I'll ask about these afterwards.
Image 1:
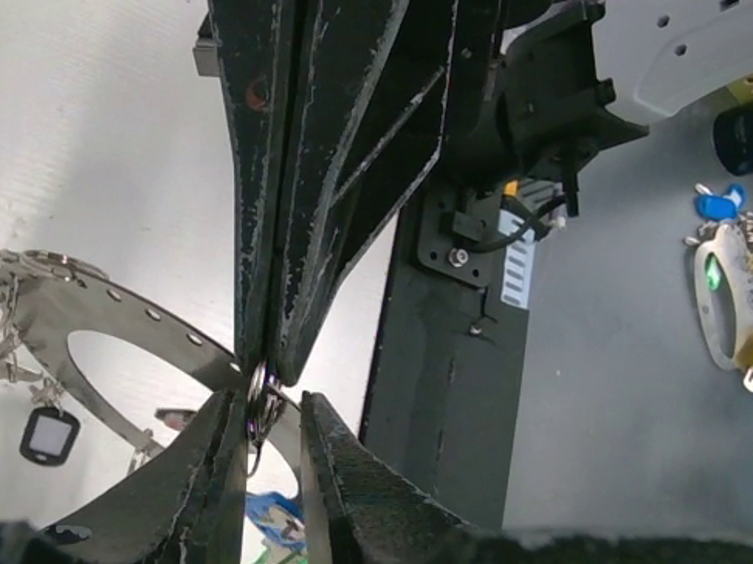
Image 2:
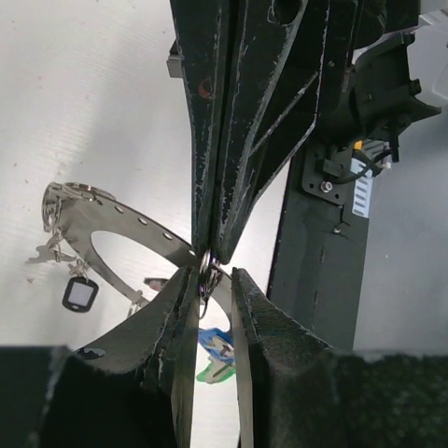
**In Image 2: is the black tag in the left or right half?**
left

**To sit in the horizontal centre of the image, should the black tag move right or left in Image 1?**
right

